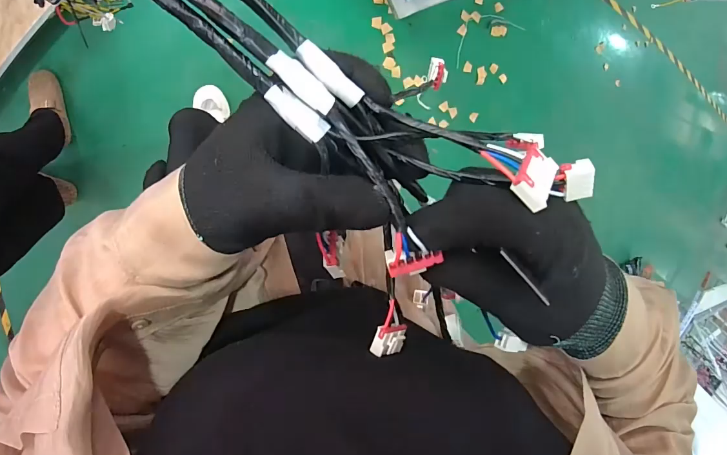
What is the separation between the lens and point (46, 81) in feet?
2.662

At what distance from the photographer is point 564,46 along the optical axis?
143.1 cm

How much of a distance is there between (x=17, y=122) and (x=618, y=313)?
1331mm

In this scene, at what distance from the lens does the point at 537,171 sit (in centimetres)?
14.3

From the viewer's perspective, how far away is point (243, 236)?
16.2 centimetres

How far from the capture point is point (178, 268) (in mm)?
172

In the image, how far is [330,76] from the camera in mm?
163

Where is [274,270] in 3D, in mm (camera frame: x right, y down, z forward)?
(-66, 32, 289)

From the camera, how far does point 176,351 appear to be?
206 millimetres

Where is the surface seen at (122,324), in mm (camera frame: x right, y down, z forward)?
(-131, 53, 184)

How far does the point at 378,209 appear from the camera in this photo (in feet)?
0.504

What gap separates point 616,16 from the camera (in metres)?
1.477

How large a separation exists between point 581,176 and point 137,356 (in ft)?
0.794

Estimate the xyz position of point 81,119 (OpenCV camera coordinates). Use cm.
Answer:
(-78.7, -31.5, 88.7)
